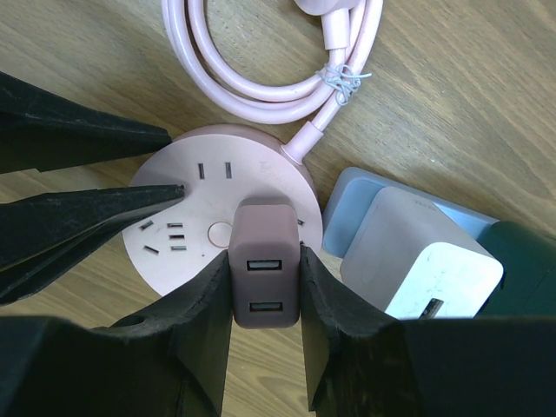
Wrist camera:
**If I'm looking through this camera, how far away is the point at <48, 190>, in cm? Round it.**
The camera is 19 cm from the point at <48, 190>.

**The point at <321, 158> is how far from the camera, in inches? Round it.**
The camera is 7 in from the point at <321, 158>.

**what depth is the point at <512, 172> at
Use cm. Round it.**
Close to 19 cm.

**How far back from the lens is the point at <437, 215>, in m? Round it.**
I'd estimate 0.14 m.

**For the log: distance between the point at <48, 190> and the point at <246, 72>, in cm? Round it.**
approx 13 cm

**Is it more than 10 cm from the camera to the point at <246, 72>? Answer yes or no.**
yes

